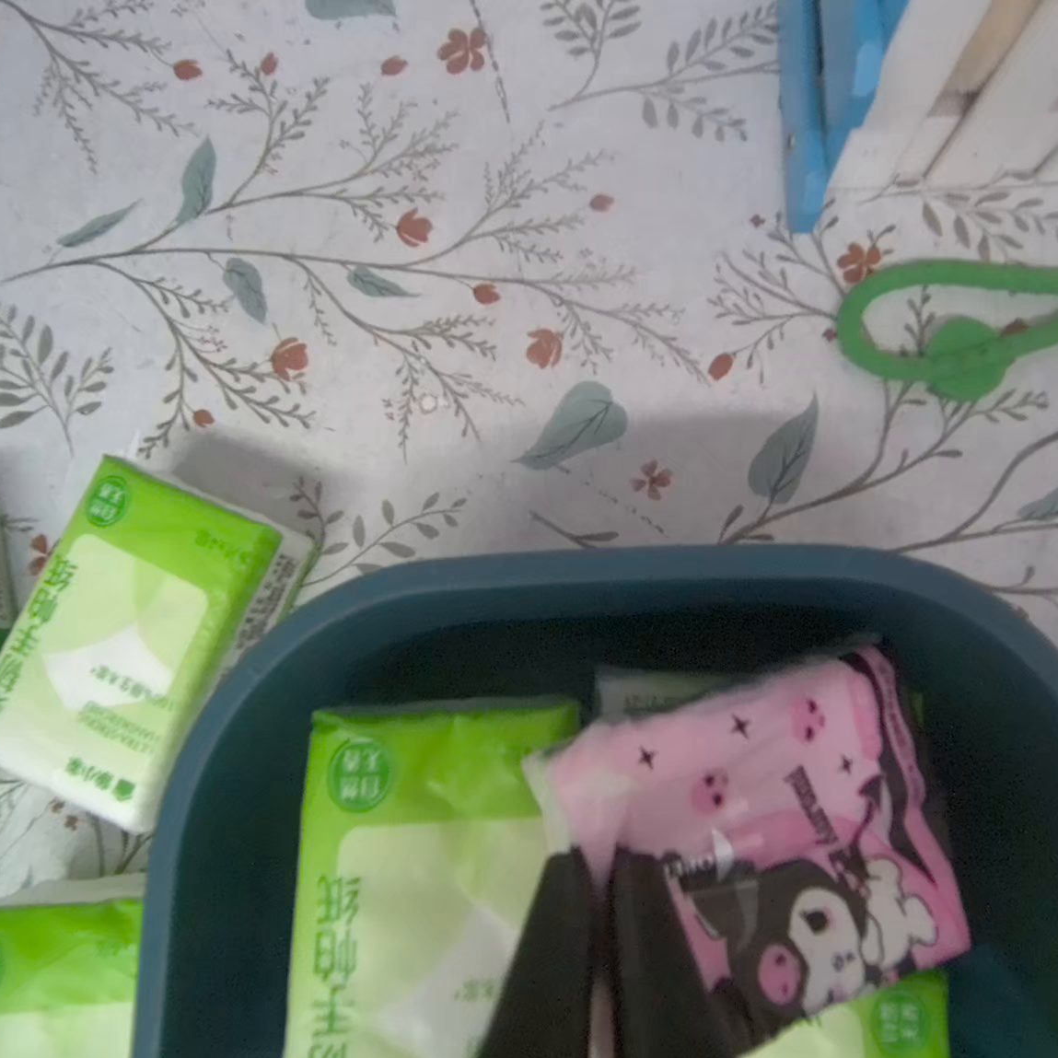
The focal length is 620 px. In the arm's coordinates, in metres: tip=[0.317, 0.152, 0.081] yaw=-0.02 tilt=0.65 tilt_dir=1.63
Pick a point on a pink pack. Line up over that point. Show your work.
Pink pack: at (808, 849)
Where the gripper would land: (604, 894)
Gap right in the picture ≈ 0.032 m
Gap up in the picture ≈ 0.007 m
Picture right, in the arm's axes = (cos(yaw), sin(yaw)) = (cos(-0.02), sin(-0.02)) = (1.000, -0.020)
Picture up, in the arm's axes = (-sin(yaw), cos(yaw)) = (0.020, 1.000)
Move = gap right · picture right + gap up · picture up = 0.032 · (1.000, -0.020) + 0.007 · (0.020, 1.000) = (0.032, 0.006) m
Goal = tip + move = (0.317, 0.152) + (0.032, 0.006) = (0.349, 0.158) m
Distance to move = √(0.032² + 0.006²) = 0.033 m
Lined up already (within 0.02 m)? 0.033 ≥ 0.02, so no
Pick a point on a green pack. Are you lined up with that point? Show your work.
Green pack: at (421, 815)
Where the gripper would land: (604, 894)
Gap right in the picture ≈ -0.032 m
Gap up in the picture ≈ 0.008 m
Picture right, in the arm's axes = (cos(yaw), sin(yaw)) = (cos(-0.02), sin(-0.02)) = (1.000, -0.020)
Picture up, in the arm's axes = (-sin(yaw), cos(yaw)) = (0.020, 1.000)
Move = gap right · picture right + gap up · picture up = -0.032 · (1.000, -0.020) + 0.008 · (0.020, 1.000) = (-0.032, 0.009) m
Goal = tip + move = (0.317, 0.152) + (-0.032, 0.009) = (0.285, 0.161) m
Distance to move = √((-0.032)² + 0.009²) = 0.033 m
Lined up (within 0.02 m)? 0.033 ≥ 0.02, so no
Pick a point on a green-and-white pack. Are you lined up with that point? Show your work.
Green-and-white pack: at (169, 581)
Where the gripper would land: (604, 894)
Gap right in the picture ≈ -0.108 m
Gap up in the picture ≈ 0.050 m
Picture right, in the arm's axes = (cos(yaw), sin(yaw)) = (cos(-0.02), sin(-0.02)) = (1.000, -0.020)
Picture up, in the arm's axes = (-sin(yaw), cos(yaw)) = (0.020, 1.000)
Move = gap right · picture right + gap up · picture up = -0.108 · (1.000, -0.020) + 0.050 · (0.020, 1.000) = (-0.107, 0.052) m
Goal = tip + move = (0.317, 0.152) + (-0.107, 0.052) = (0.210, 0.204) m
Distance to move = √((-0.107)² + 0.052²) = 0.119 m
Lined up (within 0.02 m)? 0.119 ≥ 0.02, so no
